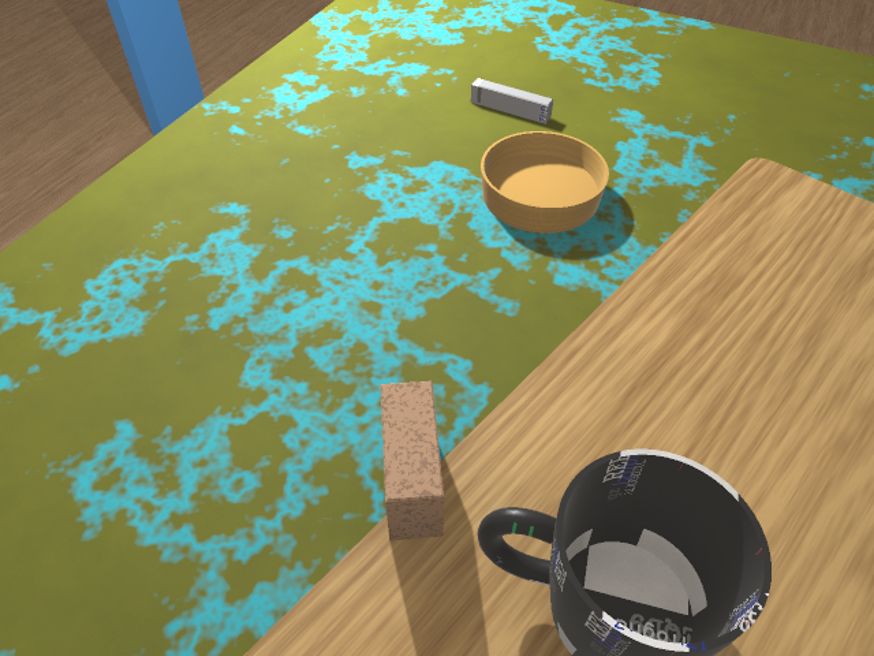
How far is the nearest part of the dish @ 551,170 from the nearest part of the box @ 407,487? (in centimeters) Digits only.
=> 16.3
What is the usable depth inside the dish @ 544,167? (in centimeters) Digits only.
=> 1.7
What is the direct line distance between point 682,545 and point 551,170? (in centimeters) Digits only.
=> 28.8
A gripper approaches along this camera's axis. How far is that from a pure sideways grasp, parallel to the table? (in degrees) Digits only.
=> 49
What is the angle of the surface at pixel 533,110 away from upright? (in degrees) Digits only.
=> 1
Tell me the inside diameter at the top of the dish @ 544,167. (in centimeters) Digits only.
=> 8.2
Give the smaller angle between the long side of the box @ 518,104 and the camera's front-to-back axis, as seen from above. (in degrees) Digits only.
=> 62
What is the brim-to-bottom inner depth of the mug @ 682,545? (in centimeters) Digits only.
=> 6.5
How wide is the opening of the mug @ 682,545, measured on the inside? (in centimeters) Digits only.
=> 7.0
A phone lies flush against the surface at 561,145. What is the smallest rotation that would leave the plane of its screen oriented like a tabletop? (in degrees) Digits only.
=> 84
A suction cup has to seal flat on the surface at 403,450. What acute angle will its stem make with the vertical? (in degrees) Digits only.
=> 0
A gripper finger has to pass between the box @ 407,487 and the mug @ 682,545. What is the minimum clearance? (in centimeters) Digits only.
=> 2.0
